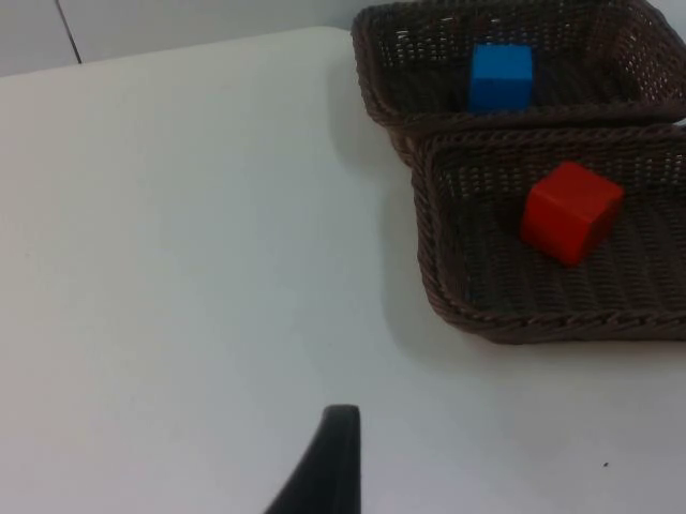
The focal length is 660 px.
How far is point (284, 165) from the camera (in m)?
0.597
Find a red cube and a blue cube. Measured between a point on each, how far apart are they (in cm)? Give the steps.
Red cube: pixel (572, 206), depth ≈ 46.3 cm
Blue cube: pixel (501, 66), depth ≈ 56.8 cm
Offset across the image ≈ 13.2 cm
Depth offset = 56.8 - 46.3 = 10.5 cm
Distance = sqrt(offset across the image^2 + depth offset^2) = sqrt(13.2^2 + 10.5^2) = 16.9 cm
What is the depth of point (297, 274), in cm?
51.3
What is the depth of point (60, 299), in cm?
50.2
